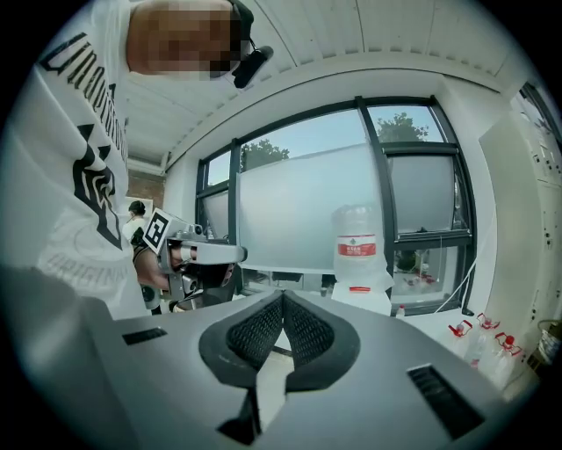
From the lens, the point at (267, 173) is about 1.69 metres away.
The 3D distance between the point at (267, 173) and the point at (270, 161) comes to 0.17 metres.
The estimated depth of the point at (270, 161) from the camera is 1.66 metres.
